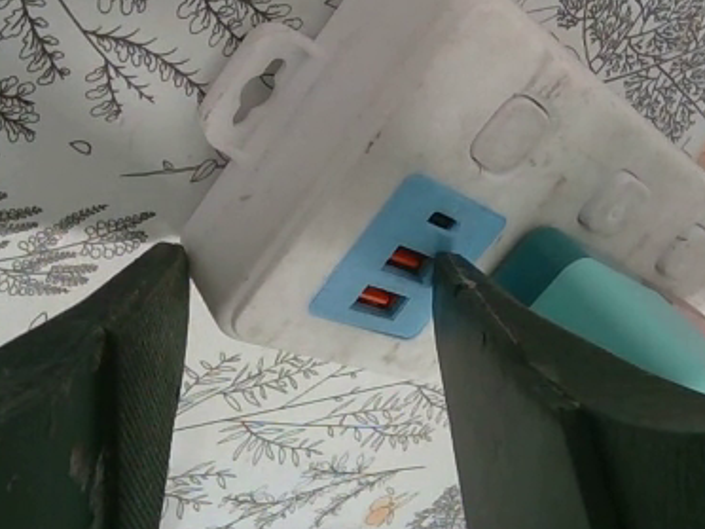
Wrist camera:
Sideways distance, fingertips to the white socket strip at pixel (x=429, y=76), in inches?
Right: 0.8in.
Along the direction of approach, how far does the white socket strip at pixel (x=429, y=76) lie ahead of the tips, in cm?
Approx. 0.9cm.
